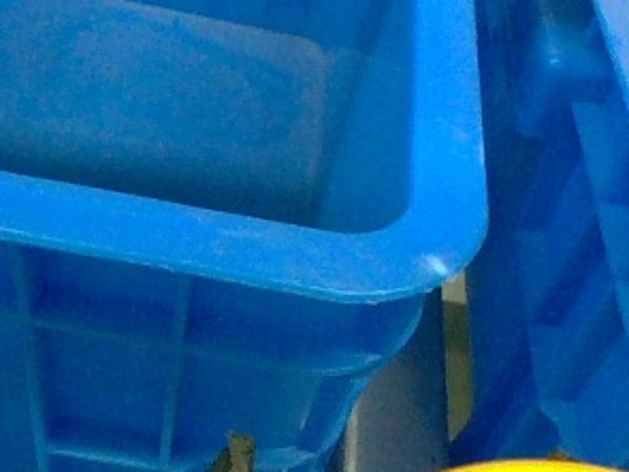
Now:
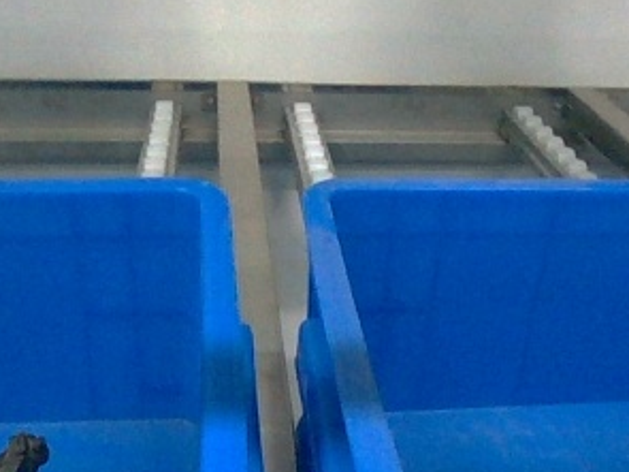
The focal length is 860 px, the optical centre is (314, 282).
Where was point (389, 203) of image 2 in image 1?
out of view
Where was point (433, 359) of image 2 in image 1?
hidden
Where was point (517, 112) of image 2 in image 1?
out of view
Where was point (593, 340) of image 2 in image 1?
out of view
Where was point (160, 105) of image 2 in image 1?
out of view
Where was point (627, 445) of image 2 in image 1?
out of view
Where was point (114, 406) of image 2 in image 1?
[236, 6]
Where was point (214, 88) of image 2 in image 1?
out of view
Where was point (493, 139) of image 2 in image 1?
out of view
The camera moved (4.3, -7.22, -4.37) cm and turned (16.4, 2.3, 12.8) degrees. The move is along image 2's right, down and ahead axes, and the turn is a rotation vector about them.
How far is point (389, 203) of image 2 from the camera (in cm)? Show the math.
Match in image 1: out of view, so can't triangulate
Estimated depth ≈ 45.9 cm
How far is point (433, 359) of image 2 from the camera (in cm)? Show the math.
Match in image 1: hidden, so can't triangulate
Estimated depth ≈ 51.9 cm
